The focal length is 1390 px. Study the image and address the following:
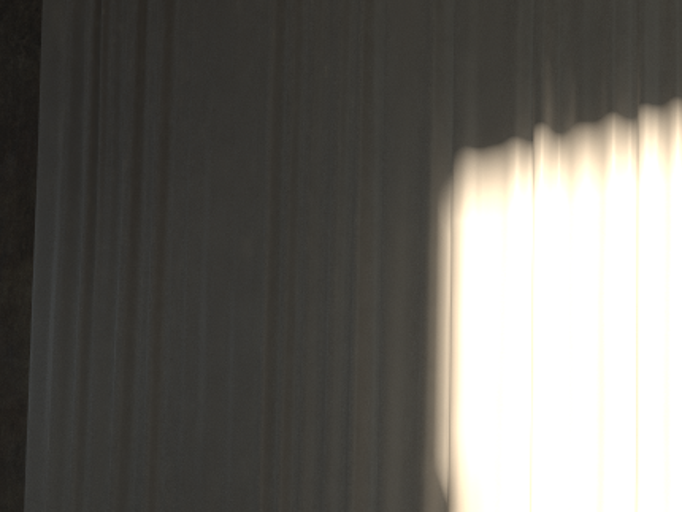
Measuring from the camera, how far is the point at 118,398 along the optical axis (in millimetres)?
10563

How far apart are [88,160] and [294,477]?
133 inches

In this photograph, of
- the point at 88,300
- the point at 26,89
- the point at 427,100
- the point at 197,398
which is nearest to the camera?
the point at 427,100

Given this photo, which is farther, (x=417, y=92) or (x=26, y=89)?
(x=26, y=89)

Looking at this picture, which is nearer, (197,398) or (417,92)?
(417,92)

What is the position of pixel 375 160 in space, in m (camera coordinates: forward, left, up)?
(9.59, -0.22, 0.60)

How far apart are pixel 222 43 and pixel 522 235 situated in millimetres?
3086

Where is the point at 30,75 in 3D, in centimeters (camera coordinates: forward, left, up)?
(1234, 265, 152)

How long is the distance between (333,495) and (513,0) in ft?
10.6

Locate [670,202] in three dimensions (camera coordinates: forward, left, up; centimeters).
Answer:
(812, -181, 27)

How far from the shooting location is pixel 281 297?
388 inches

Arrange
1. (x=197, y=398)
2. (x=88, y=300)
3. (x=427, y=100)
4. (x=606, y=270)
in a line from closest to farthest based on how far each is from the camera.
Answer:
1. (x=606, y=270)
2. (x=427, y=100)
3. (x=197, y=398)
4. (x=88, y=300)

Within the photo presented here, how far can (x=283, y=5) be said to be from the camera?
1037 centimetres

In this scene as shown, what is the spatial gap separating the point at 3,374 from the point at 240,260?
116 inches

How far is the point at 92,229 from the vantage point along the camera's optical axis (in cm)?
1122

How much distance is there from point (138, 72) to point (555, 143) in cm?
382

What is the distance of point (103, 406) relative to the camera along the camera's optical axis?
10738 millimetres

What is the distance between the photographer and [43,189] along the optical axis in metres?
11.7

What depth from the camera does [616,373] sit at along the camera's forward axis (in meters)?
8.08

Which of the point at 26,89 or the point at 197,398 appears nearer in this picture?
the point at 197,398

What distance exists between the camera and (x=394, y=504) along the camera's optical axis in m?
8.80

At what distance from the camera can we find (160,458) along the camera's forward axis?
10.3 meters

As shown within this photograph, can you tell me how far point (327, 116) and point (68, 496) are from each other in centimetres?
350
